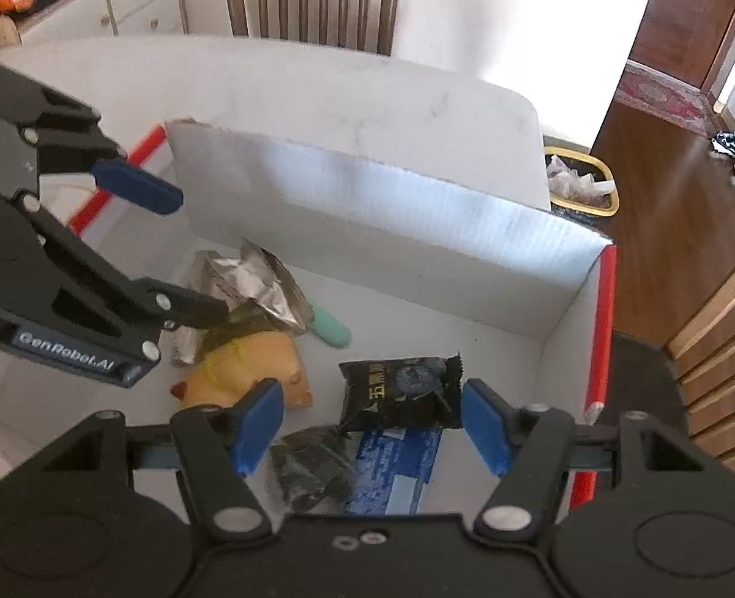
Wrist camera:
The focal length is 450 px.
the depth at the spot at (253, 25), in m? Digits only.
1.042
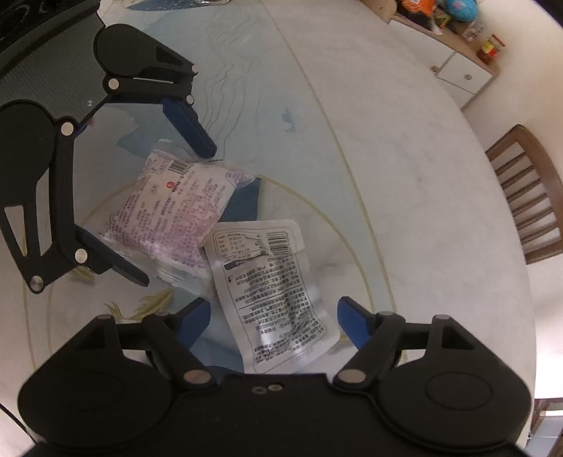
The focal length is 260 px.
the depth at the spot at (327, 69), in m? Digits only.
0.281
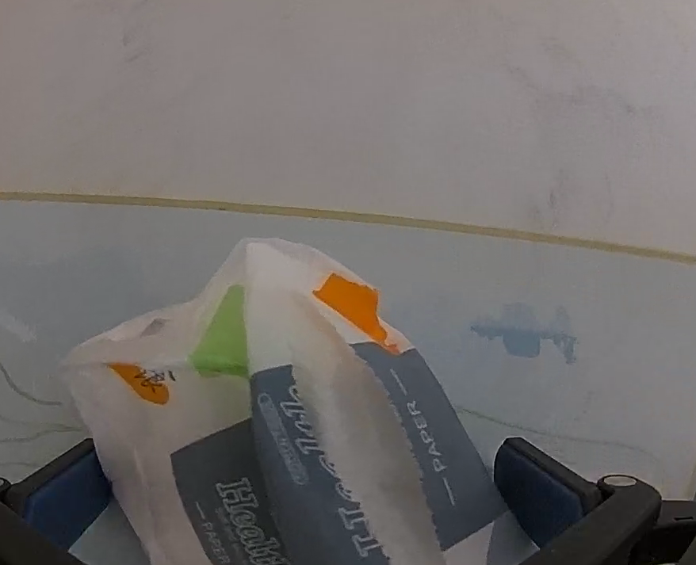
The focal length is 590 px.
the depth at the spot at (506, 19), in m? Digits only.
0.289
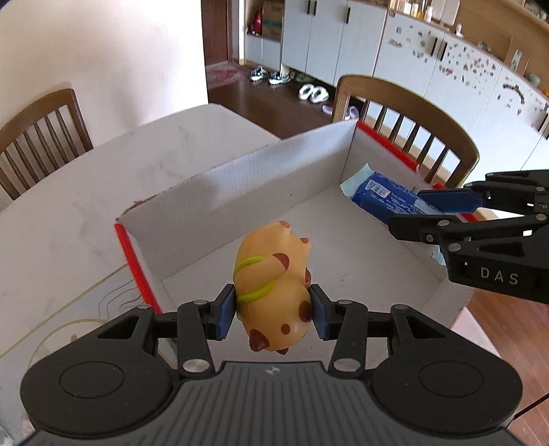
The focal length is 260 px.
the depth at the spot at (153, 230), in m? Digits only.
0.203
